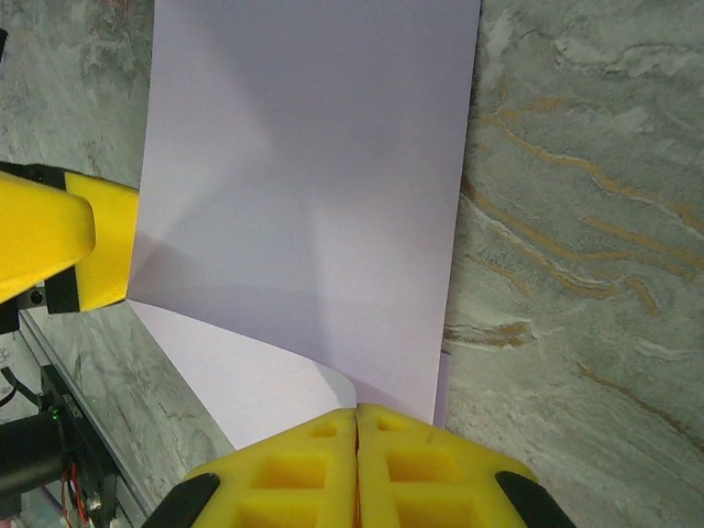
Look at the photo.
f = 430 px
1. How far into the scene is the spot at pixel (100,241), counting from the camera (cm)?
17.1cm.
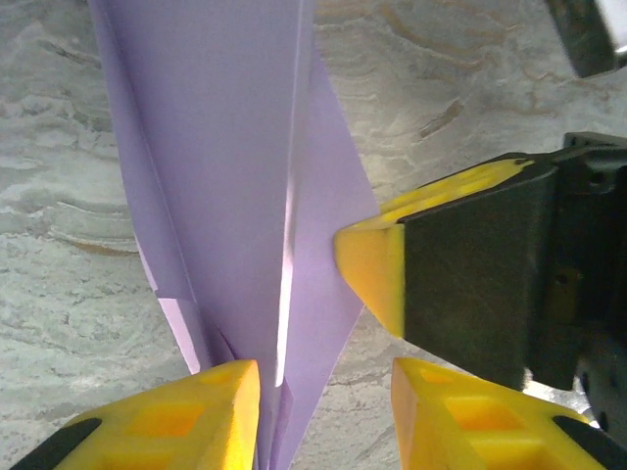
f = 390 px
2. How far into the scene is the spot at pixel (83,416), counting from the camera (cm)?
6.5cm.
